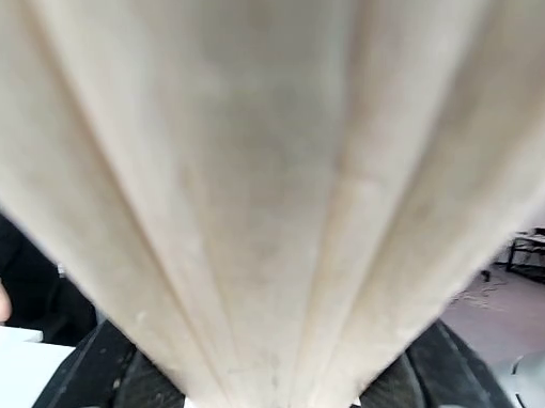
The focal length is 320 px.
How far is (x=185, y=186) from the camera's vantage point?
0.042 meters

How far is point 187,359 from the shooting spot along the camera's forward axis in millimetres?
59

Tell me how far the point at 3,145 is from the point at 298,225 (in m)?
0.039

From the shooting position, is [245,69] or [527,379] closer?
[245,69]

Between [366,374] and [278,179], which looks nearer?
[278,179]

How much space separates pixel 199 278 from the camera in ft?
0.161

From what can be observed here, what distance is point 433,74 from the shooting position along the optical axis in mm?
40

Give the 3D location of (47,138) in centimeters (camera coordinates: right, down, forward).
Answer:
(-2.8, -0.8, 4.0)

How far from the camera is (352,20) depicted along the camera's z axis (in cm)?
3.6

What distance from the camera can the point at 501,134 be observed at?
42 millimetres

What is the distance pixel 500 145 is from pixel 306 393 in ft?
0.184

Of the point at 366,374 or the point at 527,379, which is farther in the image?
the point at 527,379

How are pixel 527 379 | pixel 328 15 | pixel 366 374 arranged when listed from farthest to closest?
1. pixel 527 379
2. pixel 366 374
3. pixel 328 15

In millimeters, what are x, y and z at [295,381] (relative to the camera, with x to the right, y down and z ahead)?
(5, 36, 62)

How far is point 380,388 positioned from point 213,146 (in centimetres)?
5.6

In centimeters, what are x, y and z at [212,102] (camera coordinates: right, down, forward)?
(-0.7, -1.2, 3.9)

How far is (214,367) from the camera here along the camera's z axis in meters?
0.060

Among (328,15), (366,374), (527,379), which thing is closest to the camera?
(328,15)

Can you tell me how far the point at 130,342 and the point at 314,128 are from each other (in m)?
0.051

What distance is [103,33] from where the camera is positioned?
0.119 feet

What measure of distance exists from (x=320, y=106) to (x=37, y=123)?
0.111 feet

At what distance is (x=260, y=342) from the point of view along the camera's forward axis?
55 millimetres

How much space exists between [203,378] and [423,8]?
0.222 ft
